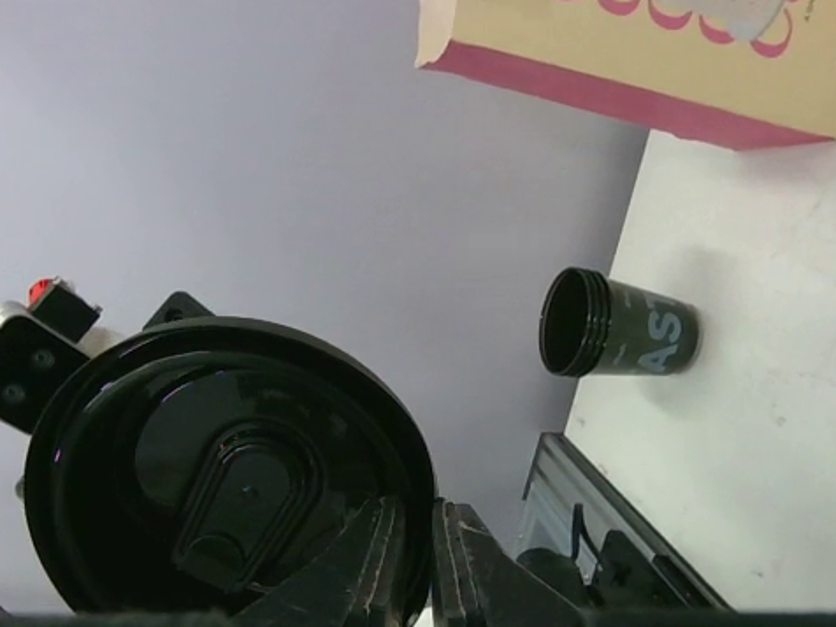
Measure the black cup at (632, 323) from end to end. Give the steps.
Actual span ≈ 12.7 cm
Edges: (541, 323), (698, 323)
Span in the image = 698 - 541 = 157 px
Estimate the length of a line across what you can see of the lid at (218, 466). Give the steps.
Actual span ≈ 8.6 cm
Edges: (27, 460), (433, 473)
Span in the image = √((433 - 27)² + (473 - 460)²) = 406 px
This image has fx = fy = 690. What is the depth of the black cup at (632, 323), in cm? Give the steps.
Distance from the camera = focal length · actual span / span in the image = 690 · 12.7 / 157 = 55.8 cm
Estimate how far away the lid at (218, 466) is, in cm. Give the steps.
Distance from the camera = focal length · actual span / span in the image = 690 · 8.6 / 406 = 14.6 cm
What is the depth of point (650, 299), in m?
0.56
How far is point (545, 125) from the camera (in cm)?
69.2
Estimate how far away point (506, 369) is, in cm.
78.2
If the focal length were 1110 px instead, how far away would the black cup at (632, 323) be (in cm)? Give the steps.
Distance from the camera = focal length · actual span / span in the image = 1110 · 12.7 / 157 = 89.8 cm
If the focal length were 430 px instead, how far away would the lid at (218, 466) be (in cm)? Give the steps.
Distance from the camera = focal length · actual span / span in the image = 430 · 8.6 / 406 = 9.1 cm
